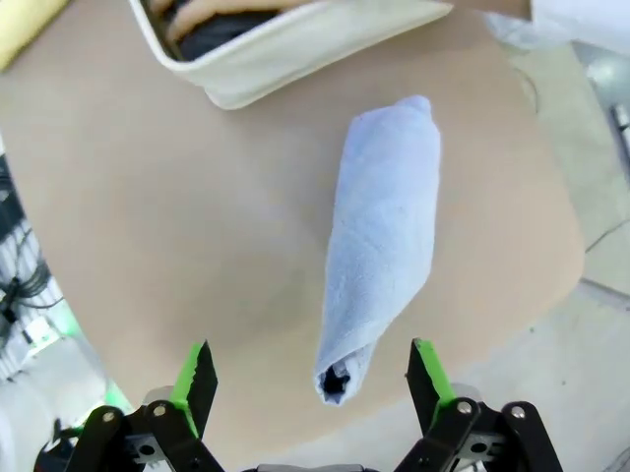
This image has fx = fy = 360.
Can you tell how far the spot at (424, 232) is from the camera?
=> about 263 mm
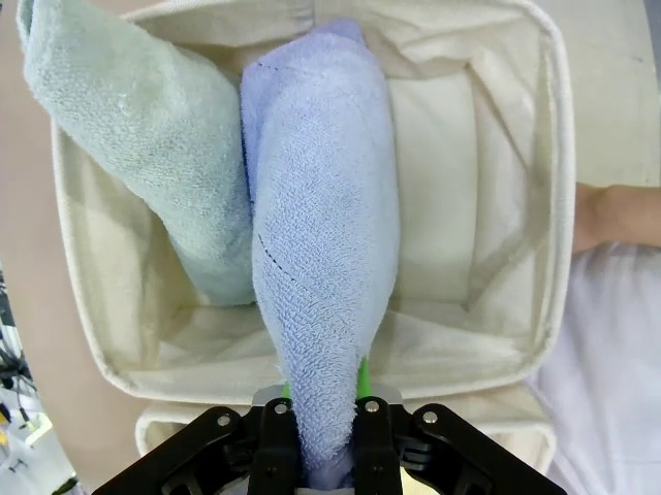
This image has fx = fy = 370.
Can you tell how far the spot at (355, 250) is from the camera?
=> about 121 mm
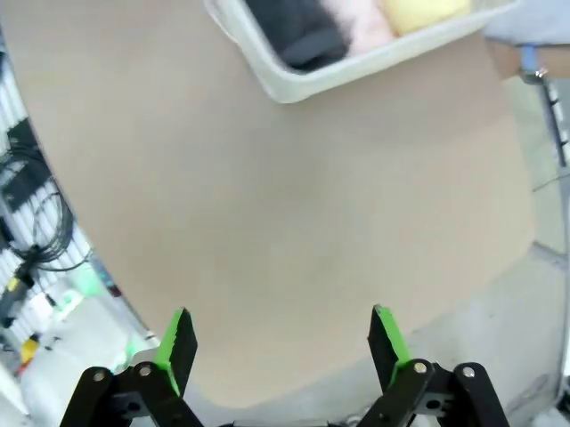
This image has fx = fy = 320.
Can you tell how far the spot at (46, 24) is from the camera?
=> about 289 mm
